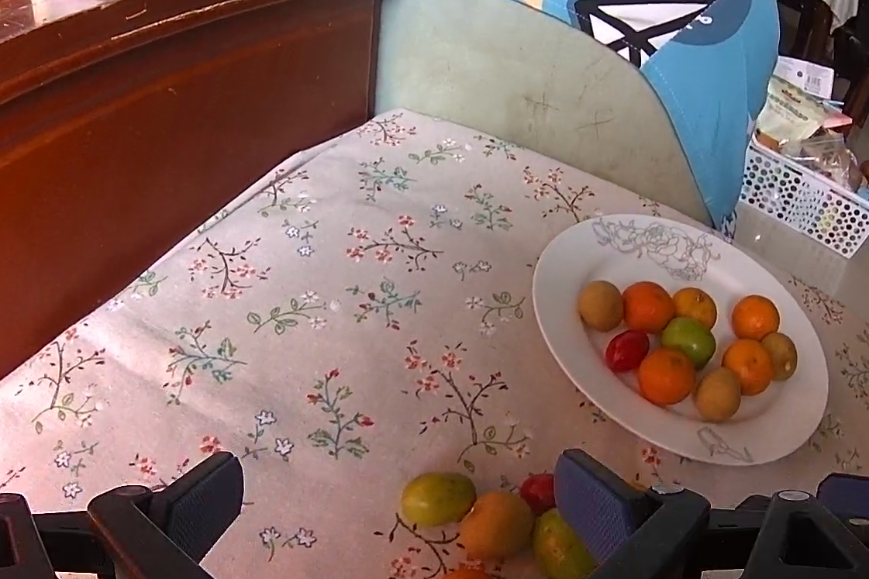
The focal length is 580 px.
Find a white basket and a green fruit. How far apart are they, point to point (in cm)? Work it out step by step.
White basket: at (781, 188), depth ≈ 106.4 cm
Green fruit: at (436, 500), depth ≈ 22.7 cm
Offset across the image ≈ 90.6 cm
Depth offset = 106.4 − 22.7 = 83.7 cm
Straight-line distance = √(offset across the image² + depth offset²) = √(90.6² + 83.7²) = 123.3 cm
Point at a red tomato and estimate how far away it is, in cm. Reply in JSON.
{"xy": [630, 346], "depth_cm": 29.2}
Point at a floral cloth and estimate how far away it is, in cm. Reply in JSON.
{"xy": [342, 332], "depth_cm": 31.6}
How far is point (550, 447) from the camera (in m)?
0.271
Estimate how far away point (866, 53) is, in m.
1.308
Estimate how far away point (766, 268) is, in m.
0.382
